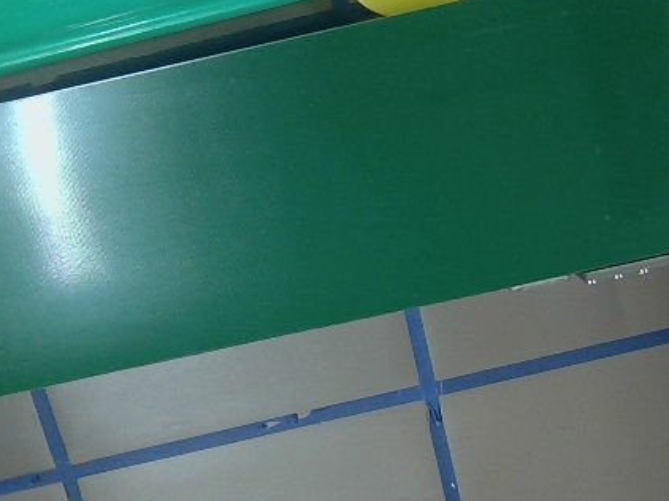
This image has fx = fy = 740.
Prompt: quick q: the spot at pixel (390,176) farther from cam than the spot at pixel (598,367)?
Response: No.

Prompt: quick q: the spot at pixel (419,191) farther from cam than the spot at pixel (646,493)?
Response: No.

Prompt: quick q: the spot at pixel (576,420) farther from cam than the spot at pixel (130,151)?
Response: Yes.

